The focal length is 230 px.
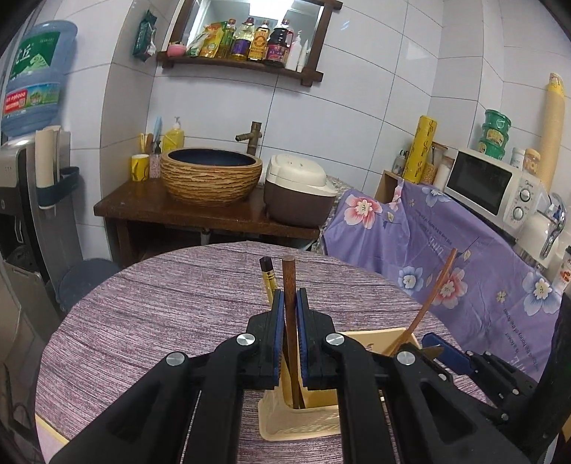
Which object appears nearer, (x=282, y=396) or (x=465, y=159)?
(x=282, y=396)

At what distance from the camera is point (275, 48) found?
70.9 cm

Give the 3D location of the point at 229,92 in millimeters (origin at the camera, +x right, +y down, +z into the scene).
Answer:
(-257, -632, 876)

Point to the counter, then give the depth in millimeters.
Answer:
[160, 297], 346 millimeters

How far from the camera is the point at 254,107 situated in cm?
93.2

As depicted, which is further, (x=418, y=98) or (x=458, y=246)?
(x=418, y=98)

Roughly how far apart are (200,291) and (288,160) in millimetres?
500

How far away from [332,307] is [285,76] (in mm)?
986

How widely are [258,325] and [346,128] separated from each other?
45.49 inches

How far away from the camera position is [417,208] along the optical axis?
0.904m

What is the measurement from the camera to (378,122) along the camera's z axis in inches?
41.18

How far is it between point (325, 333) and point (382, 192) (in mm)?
1265

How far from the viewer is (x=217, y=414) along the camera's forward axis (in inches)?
1.73

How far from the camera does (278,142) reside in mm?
1034

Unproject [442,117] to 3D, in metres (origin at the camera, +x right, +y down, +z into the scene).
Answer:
(0.865, -0.649, 0.929)

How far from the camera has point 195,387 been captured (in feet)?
0.206

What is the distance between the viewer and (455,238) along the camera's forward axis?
683 mm

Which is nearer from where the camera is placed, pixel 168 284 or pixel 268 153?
pixel 168 284
